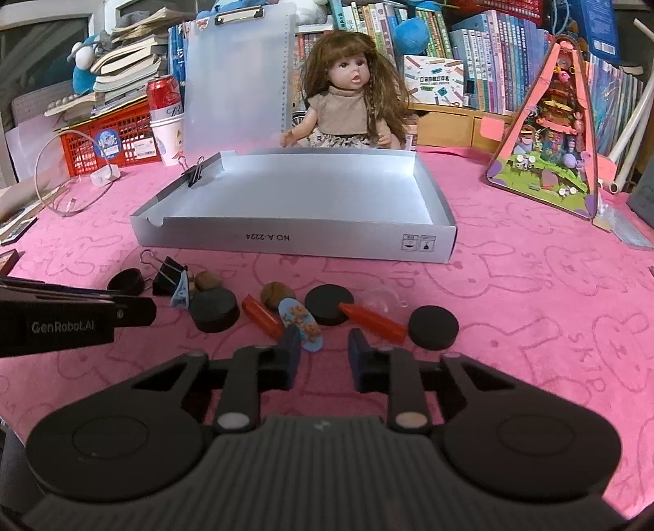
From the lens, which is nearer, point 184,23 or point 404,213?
point 404,213

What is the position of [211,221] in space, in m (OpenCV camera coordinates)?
(-0.094, -0.032, 0.244)

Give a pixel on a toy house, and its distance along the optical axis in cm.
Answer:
(548, 135), 31.1 cm

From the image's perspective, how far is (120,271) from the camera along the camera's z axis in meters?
0.243

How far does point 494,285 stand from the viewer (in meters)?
0.216

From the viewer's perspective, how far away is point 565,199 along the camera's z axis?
323 millimetres

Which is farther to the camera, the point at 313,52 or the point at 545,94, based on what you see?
the point at 313,52

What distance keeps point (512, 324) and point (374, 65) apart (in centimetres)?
43.7

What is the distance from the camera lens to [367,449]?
48 mm

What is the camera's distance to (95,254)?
0.270m

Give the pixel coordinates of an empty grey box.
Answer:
(286, 245)

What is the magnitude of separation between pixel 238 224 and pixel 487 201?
0.303 metres

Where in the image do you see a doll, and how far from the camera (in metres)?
(348, 102), 0.450 metres

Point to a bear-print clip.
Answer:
(303, 325)

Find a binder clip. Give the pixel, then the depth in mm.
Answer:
(194, 174), 362 mm

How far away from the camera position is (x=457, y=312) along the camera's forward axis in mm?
195

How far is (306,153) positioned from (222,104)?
0.220 metres

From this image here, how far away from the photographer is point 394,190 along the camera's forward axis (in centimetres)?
36.2

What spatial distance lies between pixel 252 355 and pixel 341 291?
127mm

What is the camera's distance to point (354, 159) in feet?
1.365

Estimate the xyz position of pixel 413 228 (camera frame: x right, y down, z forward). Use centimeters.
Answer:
(6.8, -2.4, 22.4)

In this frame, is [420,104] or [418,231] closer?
[418,231]
